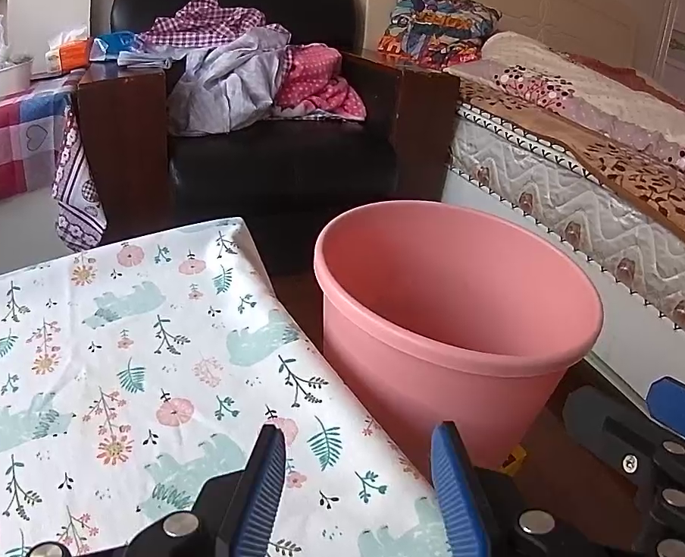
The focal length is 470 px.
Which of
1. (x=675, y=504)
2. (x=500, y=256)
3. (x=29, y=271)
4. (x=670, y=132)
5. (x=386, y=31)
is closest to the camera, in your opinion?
(x=675, y=504)

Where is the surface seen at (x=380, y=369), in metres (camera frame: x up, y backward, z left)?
(-0.057, -0.291, -0.024)

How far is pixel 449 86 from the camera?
111.8 centimetres

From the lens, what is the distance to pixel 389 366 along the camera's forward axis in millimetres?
285

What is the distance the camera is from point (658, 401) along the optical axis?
15.5cm

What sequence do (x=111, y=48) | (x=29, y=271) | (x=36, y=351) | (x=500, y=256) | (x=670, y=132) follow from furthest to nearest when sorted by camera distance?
(x=111, y=48) > (x=670, y=132) > (x=500, y=256) > (x=29, y=271) > (x=36, y=351)

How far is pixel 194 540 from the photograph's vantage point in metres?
0.072

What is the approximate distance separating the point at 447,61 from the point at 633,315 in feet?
3.449

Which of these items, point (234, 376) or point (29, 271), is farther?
point (29, 271)

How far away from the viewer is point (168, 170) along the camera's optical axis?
916mm

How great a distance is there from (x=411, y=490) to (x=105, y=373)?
0.201 metres

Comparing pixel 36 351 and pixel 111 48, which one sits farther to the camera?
pixel 111 48

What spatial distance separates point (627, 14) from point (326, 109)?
6.965 ft

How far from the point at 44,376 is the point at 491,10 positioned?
177.6 cm

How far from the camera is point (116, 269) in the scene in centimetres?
35.4

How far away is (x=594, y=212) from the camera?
2.855 feet

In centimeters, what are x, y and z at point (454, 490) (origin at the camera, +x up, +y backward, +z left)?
(-4.6, -9.3, -2.4)

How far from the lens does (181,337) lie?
30.5 centimetres

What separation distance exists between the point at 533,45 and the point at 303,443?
1553 millimetres

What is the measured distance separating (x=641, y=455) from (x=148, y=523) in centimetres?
21.2

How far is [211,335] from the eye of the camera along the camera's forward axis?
0.311m

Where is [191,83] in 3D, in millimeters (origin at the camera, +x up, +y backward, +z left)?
(485, -1044, 374)

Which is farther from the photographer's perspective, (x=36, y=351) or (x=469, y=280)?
(x=469, y=280)
